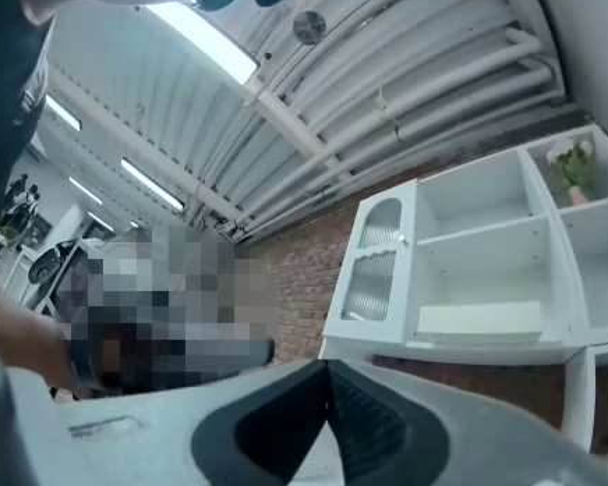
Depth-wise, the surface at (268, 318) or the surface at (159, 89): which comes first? It's the surface at (268, 318).
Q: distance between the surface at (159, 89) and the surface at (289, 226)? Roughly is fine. About 2.3 meters, straight-line.
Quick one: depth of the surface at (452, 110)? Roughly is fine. Its depth is about 1.0 meters.
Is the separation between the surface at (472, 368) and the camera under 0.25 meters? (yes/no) No
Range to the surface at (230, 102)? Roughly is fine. That's 1.9 meters.
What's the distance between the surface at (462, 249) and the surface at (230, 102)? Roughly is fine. They're about 2.4 meters apart.
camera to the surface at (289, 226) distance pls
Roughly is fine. I'd say 2.6 meters.
